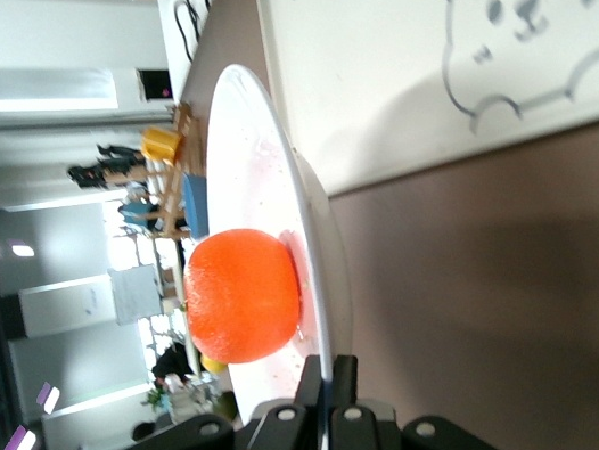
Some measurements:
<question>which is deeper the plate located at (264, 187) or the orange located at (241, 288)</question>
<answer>plate</answer>
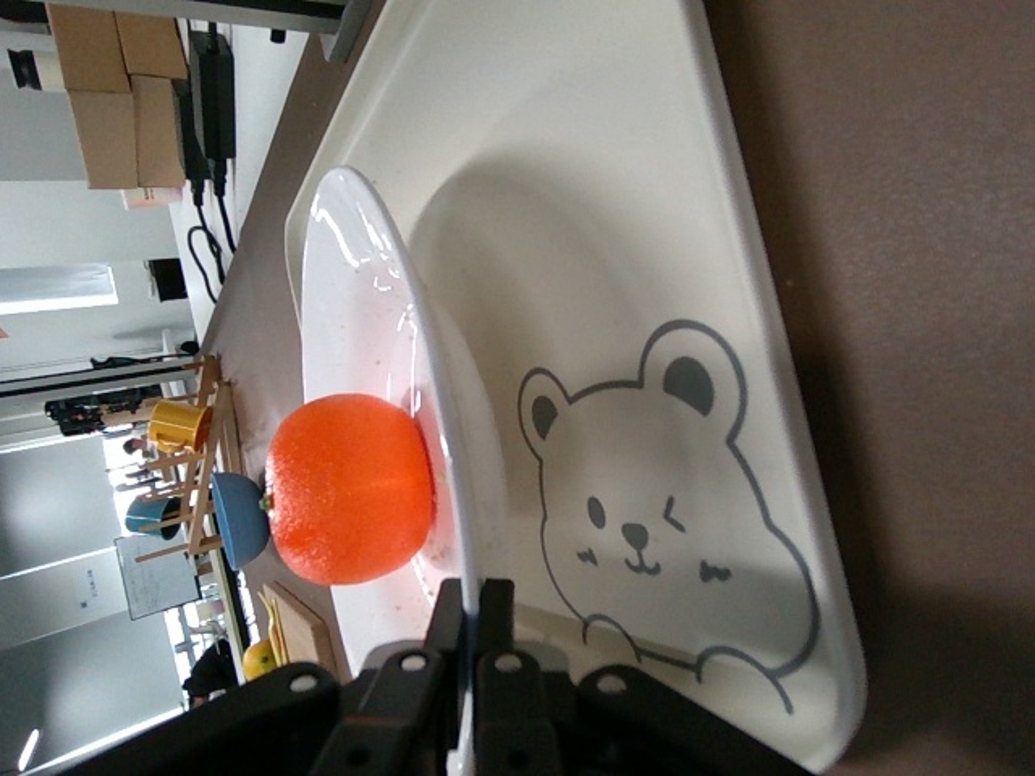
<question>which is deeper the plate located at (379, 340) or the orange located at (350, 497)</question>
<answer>plate</answer>
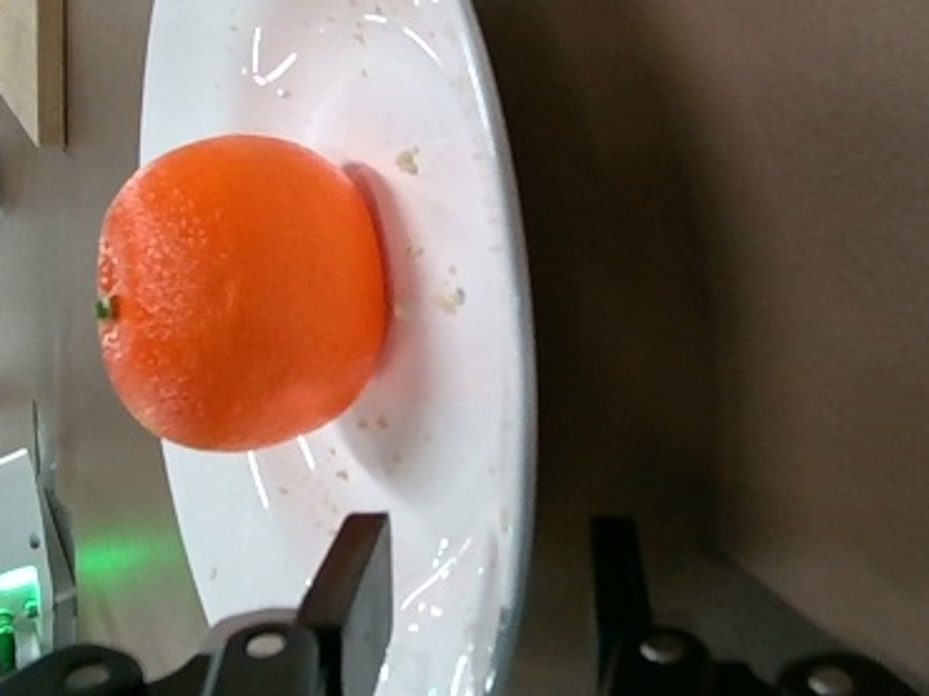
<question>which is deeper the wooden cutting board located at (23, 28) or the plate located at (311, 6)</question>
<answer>wooden cutting board</answer>
